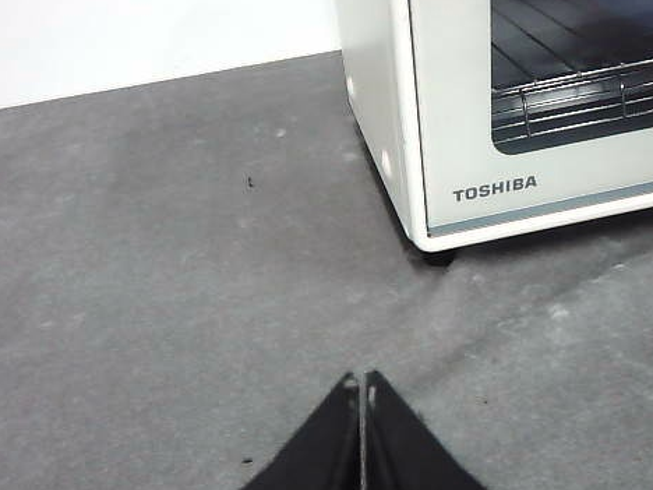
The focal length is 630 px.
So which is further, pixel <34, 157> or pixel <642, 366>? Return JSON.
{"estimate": "pixel <34, 157>"}

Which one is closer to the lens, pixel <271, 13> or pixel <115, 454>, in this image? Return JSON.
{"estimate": "pixel <115, 454>"}

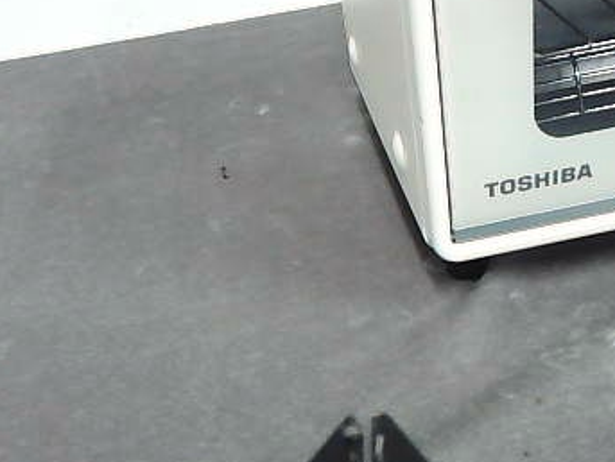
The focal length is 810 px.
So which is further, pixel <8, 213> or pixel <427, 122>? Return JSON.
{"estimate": "pixel <8, 213>"}

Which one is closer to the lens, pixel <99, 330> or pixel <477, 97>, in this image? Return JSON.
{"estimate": "pixel <477, 97>"}

